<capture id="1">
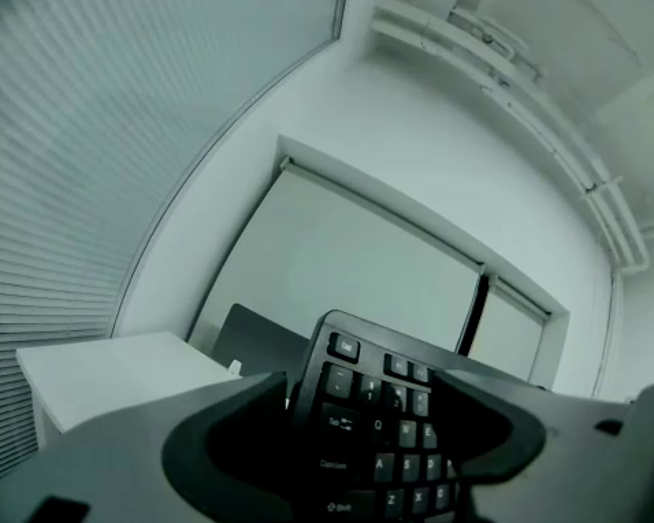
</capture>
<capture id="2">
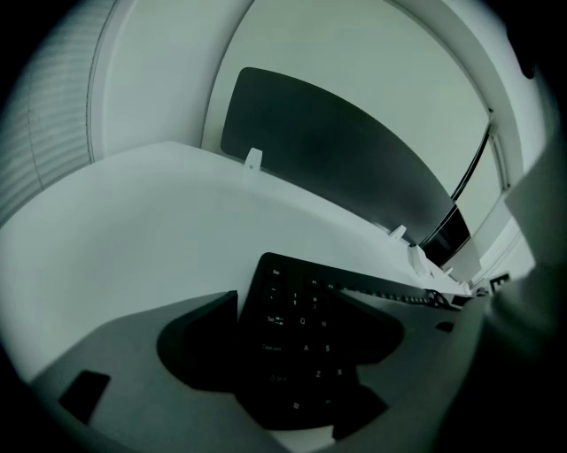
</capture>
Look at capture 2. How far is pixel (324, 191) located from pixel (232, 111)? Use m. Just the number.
0.326
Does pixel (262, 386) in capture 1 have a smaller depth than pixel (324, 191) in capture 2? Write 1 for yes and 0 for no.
1
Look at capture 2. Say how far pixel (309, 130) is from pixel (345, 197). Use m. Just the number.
0.206
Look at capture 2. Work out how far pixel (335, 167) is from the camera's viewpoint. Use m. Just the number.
0.322
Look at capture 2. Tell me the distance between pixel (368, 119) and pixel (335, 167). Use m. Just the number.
0.155
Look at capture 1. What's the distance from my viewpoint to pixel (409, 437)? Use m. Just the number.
0.082
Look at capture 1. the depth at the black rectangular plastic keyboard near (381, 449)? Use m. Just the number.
0.077
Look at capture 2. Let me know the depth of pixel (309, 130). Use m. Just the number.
0.281
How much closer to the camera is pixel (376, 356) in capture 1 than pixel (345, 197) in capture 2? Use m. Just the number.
0.259
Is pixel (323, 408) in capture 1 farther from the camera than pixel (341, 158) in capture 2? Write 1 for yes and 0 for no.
0
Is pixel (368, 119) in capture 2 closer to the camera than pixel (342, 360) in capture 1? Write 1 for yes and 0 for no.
0
